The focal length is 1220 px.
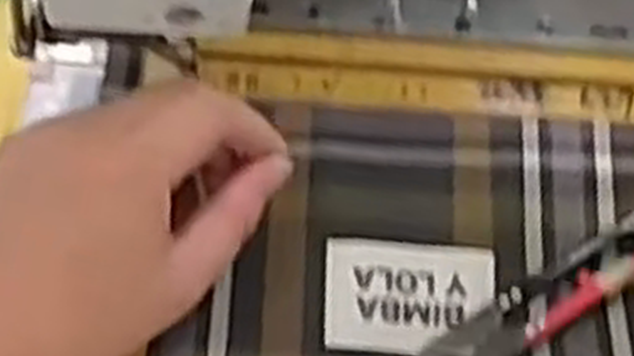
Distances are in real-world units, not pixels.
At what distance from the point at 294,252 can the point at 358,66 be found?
0.083 meters

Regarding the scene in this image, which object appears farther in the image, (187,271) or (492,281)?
(492,281)

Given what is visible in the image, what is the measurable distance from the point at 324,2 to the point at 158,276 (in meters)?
0.151

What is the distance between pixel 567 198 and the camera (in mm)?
454

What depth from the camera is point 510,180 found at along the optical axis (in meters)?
0.457

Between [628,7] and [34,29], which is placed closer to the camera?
[34,29]

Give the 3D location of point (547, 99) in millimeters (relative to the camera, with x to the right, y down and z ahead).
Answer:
(89, -30, 476)

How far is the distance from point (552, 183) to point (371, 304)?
0.085m

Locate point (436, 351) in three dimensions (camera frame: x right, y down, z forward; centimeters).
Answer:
(4.1, 6.0, 42.0)

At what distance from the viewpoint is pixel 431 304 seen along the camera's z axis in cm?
42.9

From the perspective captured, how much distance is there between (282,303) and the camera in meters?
0.427

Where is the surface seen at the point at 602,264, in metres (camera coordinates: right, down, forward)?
(0.101, 0.031, 0.435)

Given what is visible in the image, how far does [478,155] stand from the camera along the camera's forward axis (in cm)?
46.2

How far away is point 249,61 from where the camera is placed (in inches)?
18.51

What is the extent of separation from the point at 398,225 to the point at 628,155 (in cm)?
9.3

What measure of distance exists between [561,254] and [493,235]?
0.081 feet

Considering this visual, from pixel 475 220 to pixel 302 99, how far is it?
82mm

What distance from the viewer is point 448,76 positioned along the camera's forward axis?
1.565ft

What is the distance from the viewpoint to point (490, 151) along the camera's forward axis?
1.518 ft

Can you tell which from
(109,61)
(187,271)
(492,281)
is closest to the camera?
(187,271)

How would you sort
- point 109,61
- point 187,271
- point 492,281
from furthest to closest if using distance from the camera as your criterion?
point 109,61 > point 492,281 > point 187,271

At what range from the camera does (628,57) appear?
477 millimetres

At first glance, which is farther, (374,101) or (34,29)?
(374,101)
